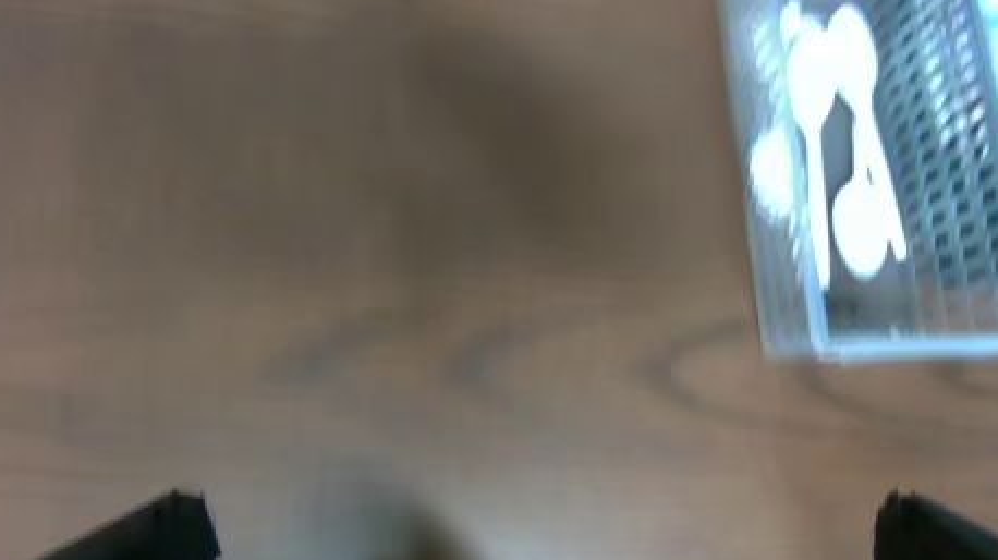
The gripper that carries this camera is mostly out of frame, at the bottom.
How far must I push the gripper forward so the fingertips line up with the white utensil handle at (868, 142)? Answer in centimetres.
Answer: 38.8
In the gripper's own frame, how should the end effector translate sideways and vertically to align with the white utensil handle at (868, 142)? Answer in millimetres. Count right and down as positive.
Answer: [+219, +50]
